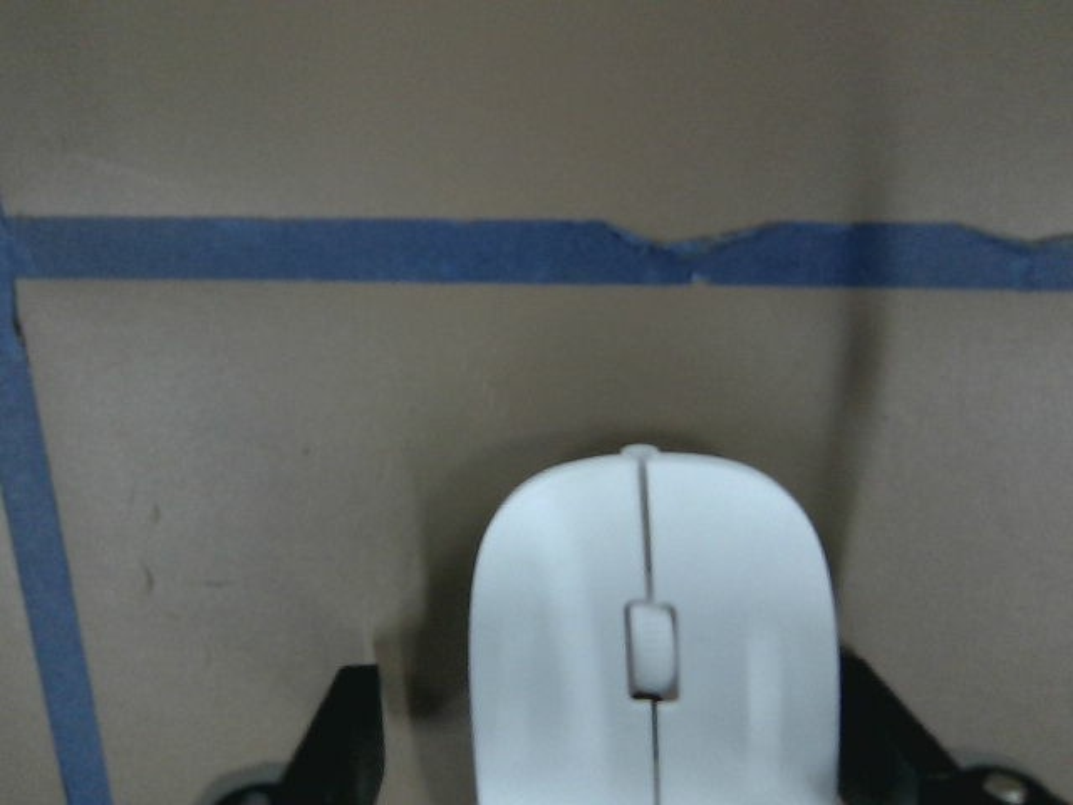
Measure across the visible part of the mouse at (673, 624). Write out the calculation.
Actual size ≈ 5.6 cm
Edges: (470, 624), (834, 624)
Apparent size = 834 - 470 = 364 px
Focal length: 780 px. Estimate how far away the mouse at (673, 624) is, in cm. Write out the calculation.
Depth = focal length * actual size / apparent size = 780 * 5.6 / 364 = 12.0 cm
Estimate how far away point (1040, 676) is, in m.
0.14
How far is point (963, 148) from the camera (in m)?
0.12
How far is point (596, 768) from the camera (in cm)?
12.2
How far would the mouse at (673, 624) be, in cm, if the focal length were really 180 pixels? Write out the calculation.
Depth = focal length * actual size / apparent size = 180 * 5.6 / 364 = 2.8 cm
